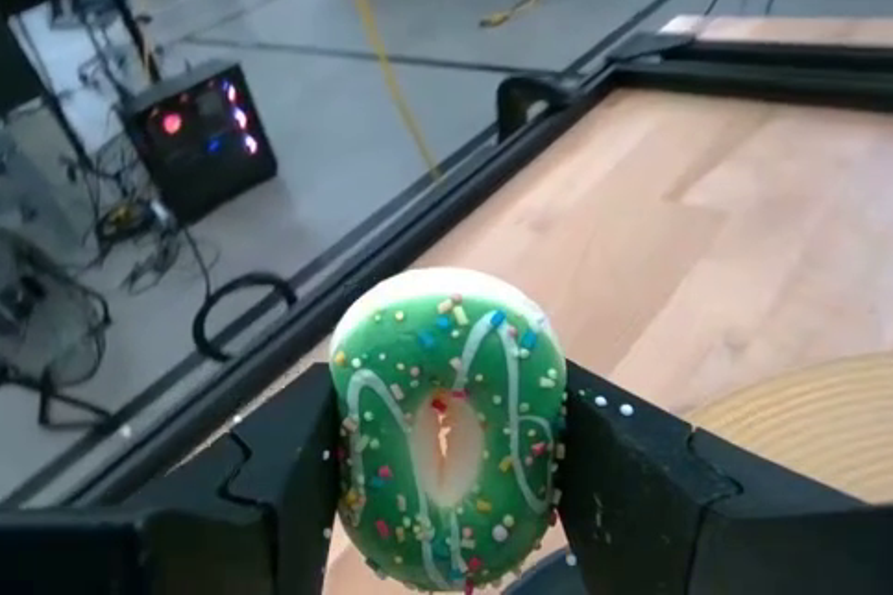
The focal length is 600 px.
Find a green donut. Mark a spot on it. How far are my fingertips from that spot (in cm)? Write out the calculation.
Where the fingertips would meet: at (433, 373), depth ≈ 11.0 cm
Green donut: at (444, 353), depth ≈ 8.6 cm
Forward = object depth - fingertip depth = 8.6 - 11.0 = -2.4 cm
Right of the fingertips ≈ -0.1 cm
Down from the fingertips ≈ -0.7 cm
Total distance = √(forward² + right² + down²) = √((-2.4)² + (-0.1)² + (-0.7)²) = 2.5 cm
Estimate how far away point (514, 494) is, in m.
0.086
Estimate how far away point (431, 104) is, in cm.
269.8
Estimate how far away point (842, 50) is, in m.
0.478
